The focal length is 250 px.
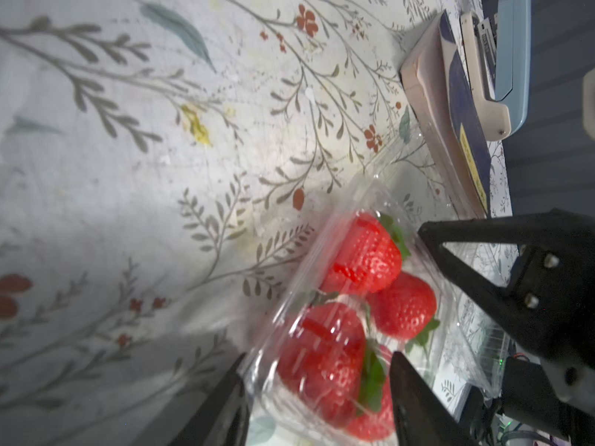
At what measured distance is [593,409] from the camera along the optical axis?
85 millimetres

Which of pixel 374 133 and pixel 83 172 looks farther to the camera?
pixel 374 133

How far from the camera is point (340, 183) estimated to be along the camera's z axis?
147 mm

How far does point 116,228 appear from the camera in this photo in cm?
8.4

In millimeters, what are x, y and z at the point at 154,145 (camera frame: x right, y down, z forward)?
(-49, -25, 92)

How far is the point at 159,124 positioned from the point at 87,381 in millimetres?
78

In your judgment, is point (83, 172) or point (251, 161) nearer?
point (83, 172)

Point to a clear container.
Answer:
(311, 281)

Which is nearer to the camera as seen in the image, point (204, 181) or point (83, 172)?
point (83, 172)

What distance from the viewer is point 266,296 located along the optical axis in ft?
0.38

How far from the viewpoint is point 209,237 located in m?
0.10

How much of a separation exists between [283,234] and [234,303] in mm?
36

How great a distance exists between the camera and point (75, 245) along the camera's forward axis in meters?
0.08

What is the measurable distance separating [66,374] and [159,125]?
0.248 ft

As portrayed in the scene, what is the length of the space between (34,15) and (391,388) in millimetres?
155

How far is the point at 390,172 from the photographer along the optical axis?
181 mm

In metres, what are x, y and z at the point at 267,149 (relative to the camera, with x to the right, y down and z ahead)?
(-0.013, -0.032, 0.118)

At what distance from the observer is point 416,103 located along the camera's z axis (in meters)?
0.20
